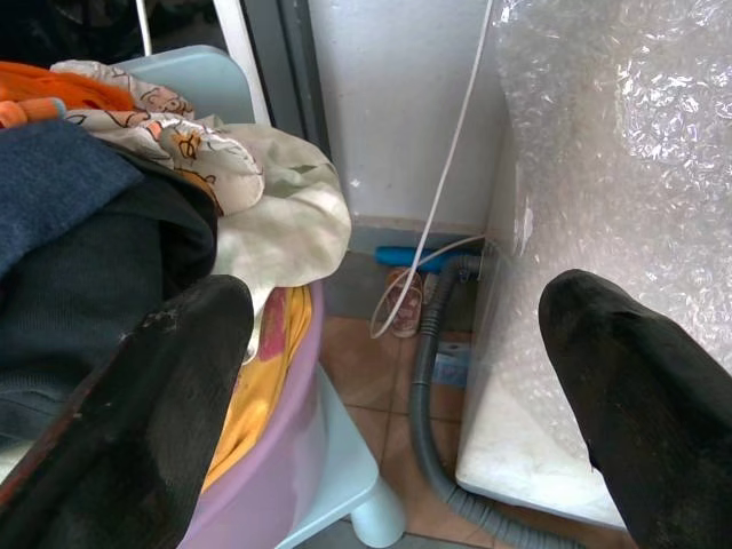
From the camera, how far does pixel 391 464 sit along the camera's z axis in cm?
80.3

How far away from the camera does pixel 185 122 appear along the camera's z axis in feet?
0.789

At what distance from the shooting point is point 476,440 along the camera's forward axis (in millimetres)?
550

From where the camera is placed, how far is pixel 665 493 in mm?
63

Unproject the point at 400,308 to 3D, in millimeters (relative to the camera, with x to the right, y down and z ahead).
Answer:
(62, 70, 937)

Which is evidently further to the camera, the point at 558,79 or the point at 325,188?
the point at 325,188

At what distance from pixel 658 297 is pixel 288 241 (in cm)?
20.1

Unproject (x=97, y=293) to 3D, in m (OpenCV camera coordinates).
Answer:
(-0.110, 0.008, 0.185)

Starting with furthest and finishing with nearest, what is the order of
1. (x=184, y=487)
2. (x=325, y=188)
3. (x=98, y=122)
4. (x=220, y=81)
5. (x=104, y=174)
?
(x=220, y=81) → (x=325, y=188) → (x=98, y=122) → (x=104, y=174) → (x=184, y=487)

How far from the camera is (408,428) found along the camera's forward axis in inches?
32.79

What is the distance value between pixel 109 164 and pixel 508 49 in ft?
0.593

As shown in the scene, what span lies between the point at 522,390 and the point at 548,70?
0.742 ft

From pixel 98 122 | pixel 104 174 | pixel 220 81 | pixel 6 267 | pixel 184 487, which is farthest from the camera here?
pixel 220 81

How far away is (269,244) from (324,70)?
62.1cm

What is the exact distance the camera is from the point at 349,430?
21.91 inches

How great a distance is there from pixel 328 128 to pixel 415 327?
0.419 m

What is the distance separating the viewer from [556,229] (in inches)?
9.92

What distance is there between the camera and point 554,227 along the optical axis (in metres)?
0.252

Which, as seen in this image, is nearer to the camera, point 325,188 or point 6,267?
point 6,267

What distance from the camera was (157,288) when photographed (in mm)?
203

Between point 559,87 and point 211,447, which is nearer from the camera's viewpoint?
point 211,447

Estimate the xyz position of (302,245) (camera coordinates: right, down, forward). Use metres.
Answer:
(-0.040, -0.017, 0.277)

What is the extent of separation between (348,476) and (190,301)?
1.640 ft
